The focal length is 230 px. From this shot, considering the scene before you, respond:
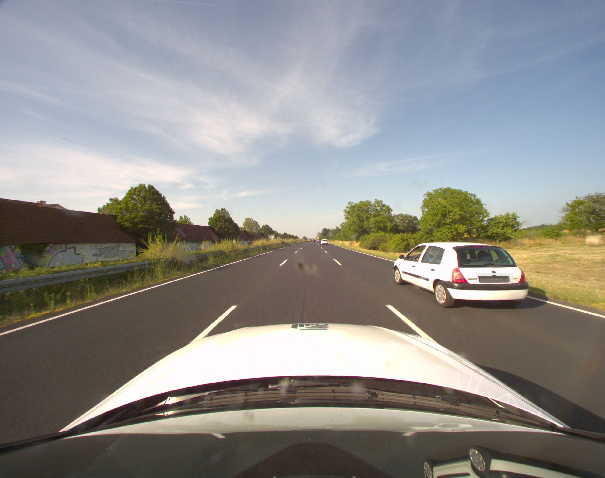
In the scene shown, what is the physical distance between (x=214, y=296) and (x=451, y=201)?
34.5 metres

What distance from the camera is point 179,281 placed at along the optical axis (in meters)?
8.49

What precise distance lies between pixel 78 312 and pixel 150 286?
2.82 metres

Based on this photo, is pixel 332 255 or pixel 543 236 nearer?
pixel 332 255

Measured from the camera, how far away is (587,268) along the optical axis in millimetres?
13276

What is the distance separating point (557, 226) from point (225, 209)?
70468 mm

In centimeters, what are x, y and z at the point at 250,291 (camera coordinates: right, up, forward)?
(-163, -156, 658)

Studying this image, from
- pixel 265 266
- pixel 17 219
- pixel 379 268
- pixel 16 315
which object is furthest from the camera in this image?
pixel 17 219

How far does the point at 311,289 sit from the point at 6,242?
2923cm

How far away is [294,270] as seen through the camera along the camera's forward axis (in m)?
10.9

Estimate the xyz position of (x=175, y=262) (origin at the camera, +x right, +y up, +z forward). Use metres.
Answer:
(-6.81, -1.28, 11.72)

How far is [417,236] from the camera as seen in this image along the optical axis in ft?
97.3

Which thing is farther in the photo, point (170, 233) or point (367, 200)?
point (367, 200)

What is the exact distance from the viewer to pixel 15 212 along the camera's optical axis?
72.8ft

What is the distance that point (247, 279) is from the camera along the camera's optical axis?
8810mm

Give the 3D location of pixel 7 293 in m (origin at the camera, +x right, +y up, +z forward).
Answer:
(-7.48, -1.39, 5.66)

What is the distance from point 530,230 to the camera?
39.1m

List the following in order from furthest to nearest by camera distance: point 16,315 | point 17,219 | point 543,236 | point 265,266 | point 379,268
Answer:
1. point 543,236
2. point 17,219
3. point 265,266
4. point 379,268
5. point 16,315

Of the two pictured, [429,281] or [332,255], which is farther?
[332,255]

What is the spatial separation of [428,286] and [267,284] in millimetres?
4807

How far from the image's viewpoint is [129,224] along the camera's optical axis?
32018mm

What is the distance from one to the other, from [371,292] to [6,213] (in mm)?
33923

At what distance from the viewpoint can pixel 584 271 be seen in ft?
40.3
